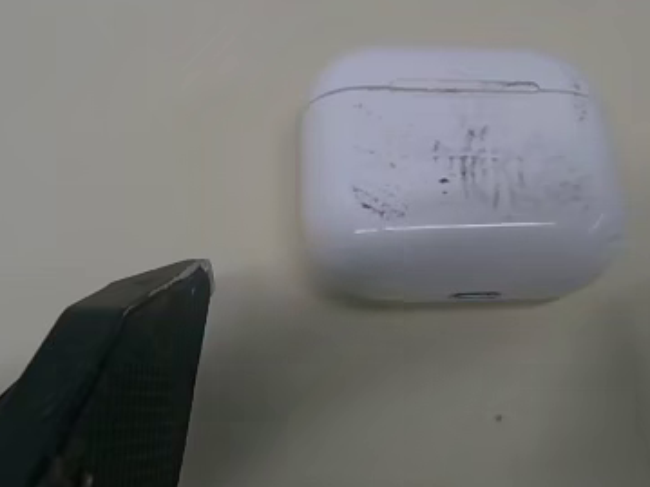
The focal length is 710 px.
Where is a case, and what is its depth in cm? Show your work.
Location: (460, 176)
Opposite edges: (299, 176), (616, 176)
Size in the image = 616 - 299 = 317 px
True size ≈ 4.6 cm
Distance from the camera = focal length · true size / size in the image = 710 · 4.6 / 317 = 10.3 cm
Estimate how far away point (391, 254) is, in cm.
9.7
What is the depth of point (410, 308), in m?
0.112
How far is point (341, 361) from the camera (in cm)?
10.6
